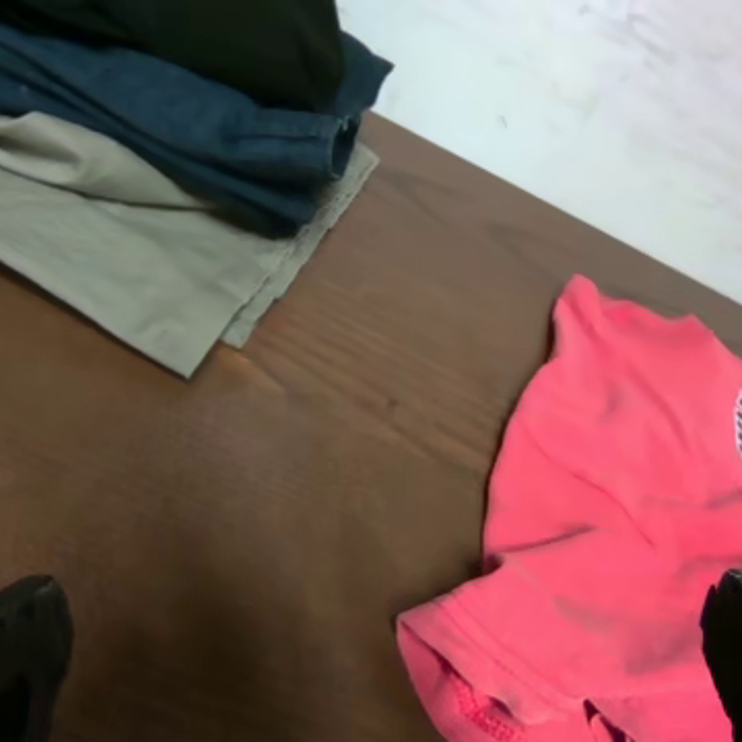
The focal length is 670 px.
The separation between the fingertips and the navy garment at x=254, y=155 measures 25 cm.
